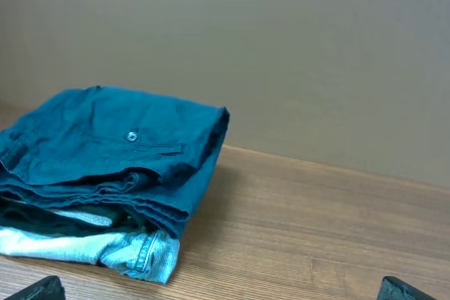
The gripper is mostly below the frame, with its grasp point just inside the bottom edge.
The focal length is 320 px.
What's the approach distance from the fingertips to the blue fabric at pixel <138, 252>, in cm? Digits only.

16.2

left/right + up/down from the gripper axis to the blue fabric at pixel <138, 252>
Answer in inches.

left by 3.0, then down by 4.6

